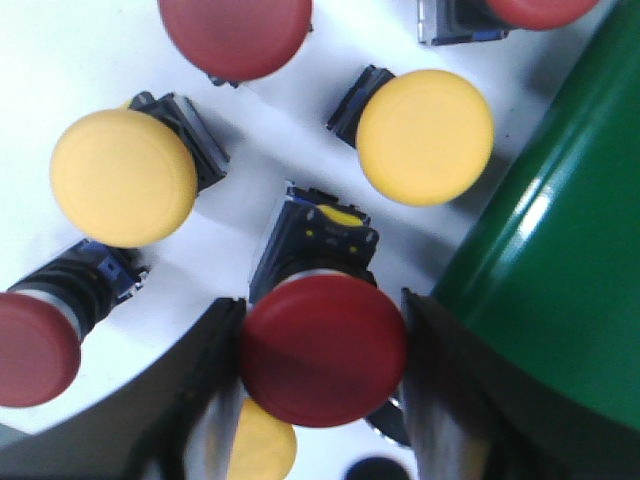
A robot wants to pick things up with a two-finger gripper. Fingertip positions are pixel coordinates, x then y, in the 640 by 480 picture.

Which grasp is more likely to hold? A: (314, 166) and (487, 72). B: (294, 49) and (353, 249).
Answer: A

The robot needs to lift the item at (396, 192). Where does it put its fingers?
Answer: [[364, 212], [446, 40]]

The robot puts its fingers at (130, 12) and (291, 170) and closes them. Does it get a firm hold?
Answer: No

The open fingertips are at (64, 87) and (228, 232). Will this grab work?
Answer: Yes

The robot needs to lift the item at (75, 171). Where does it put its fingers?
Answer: [[88, 80], [206, 238]]

